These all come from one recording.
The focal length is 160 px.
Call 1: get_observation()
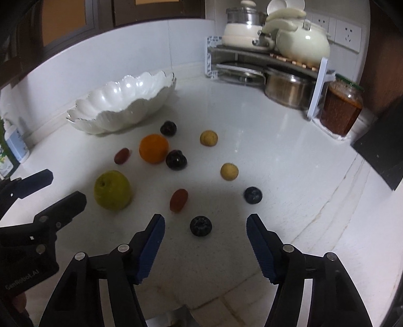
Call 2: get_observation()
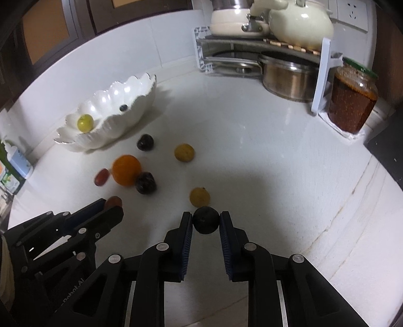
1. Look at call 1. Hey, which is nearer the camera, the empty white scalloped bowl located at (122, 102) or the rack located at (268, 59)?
the rack
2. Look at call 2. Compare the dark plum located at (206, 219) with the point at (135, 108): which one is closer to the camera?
The dark plum located at (206, 219) is closer.
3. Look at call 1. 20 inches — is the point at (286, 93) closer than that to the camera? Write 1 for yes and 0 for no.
1
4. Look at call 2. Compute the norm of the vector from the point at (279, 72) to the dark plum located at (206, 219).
Just about 13 inches.
